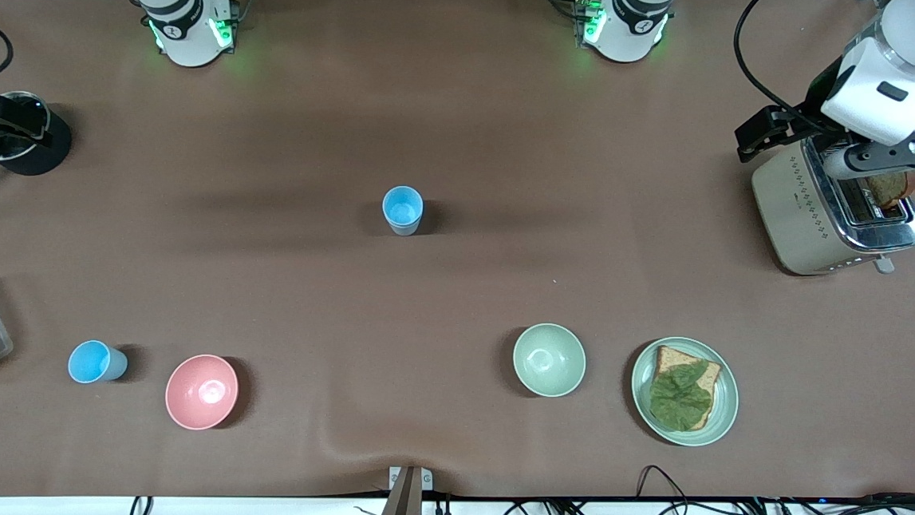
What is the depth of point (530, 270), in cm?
108.6
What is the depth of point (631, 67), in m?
1.251
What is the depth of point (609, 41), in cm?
122.6
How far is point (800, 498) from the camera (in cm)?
93.5
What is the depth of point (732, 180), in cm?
115.2
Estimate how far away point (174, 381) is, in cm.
99.1
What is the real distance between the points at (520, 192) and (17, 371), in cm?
108.8
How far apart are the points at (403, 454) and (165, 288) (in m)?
0.588
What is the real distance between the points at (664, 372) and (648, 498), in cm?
22.4
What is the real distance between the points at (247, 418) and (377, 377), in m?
0.258
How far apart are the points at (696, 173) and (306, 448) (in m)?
0.996
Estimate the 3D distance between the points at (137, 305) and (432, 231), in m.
0.629
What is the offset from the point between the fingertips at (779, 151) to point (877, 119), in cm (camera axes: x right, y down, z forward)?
-6.5, 0.3, -20.4
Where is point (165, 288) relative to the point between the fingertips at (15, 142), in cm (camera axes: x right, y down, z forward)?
1.5, 23.9, 40.2
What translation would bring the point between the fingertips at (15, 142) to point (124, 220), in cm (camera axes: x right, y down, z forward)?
-9.8, 9.7, 45.2
